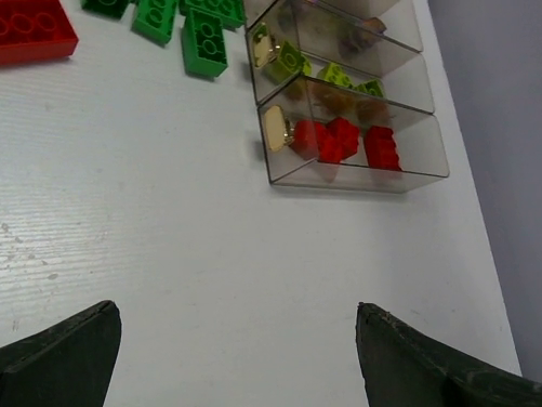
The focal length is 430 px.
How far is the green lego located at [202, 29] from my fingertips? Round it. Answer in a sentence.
The distance from the fingertips to the green lego located at [202, 29] is 32 cm.
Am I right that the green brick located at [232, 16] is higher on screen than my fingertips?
Yes.
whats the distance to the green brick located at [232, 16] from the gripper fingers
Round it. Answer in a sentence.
The distance separating the green brick located at [232, 16] from the fingertips is 36 cm.
